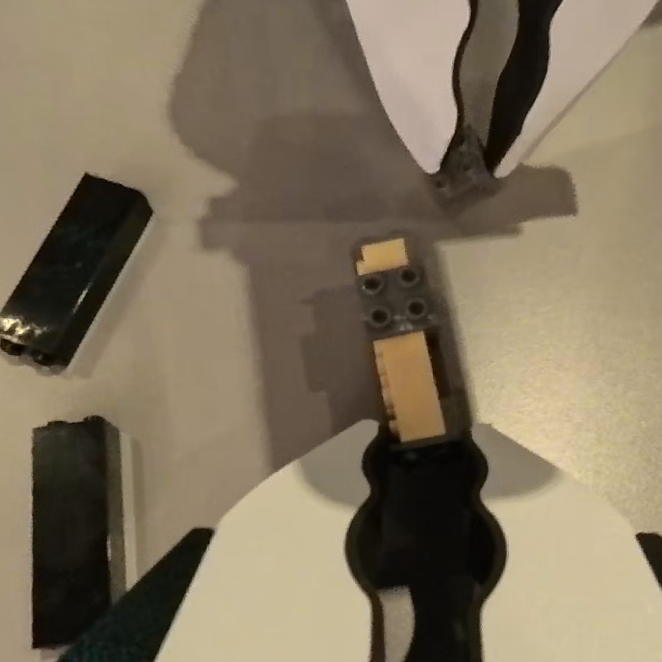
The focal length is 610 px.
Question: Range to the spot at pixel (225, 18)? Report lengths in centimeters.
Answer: 21.3 centimeters

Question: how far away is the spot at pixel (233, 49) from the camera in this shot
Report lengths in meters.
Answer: 0.207 meters

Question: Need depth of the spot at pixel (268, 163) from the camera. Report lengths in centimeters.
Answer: 18.7 centimeters

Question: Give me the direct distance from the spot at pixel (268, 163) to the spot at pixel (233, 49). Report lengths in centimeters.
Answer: 4.2 centimeters

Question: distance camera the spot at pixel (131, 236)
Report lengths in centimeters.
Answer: 17.3 centimeters

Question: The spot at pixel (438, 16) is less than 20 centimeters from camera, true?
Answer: Yes

